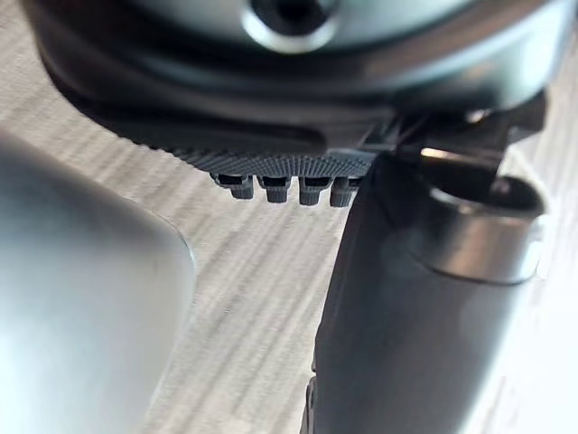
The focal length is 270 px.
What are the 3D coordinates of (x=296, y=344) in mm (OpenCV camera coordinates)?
(-8, 241, 577)

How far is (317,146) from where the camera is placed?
62mm

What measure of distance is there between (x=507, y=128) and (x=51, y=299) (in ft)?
0.611

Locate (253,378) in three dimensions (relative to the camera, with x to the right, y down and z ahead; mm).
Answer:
(-93, 290, 533)

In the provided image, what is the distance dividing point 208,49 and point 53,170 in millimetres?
128

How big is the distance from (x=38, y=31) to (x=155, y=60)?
0.069 ft

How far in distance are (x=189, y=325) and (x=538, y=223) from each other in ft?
1.745

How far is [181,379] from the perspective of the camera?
478 millimetres

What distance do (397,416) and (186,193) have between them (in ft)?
1.672

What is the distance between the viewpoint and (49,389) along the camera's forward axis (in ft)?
0.414

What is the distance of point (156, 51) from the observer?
4.6 cm

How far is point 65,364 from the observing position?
0.441 feet

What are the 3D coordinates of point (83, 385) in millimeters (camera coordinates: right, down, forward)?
(-120, 85, 147)

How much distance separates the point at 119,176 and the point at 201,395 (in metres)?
0.412

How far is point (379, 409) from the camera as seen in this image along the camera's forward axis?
0.199 ft

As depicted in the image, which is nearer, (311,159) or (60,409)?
(311,159)

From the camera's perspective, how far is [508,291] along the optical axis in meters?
0.051

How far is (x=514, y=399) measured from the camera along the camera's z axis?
3.013ft

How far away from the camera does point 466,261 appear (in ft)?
0.160

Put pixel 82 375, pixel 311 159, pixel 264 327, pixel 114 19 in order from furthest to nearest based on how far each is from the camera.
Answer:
pixel 264 327 > pixel 82 375 > pixel 311 159 > pixel 114 19

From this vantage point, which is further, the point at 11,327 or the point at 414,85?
the point at 11,327

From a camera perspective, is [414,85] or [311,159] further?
[311,159]

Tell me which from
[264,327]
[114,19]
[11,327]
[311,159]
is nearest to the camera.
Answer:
[114,19]
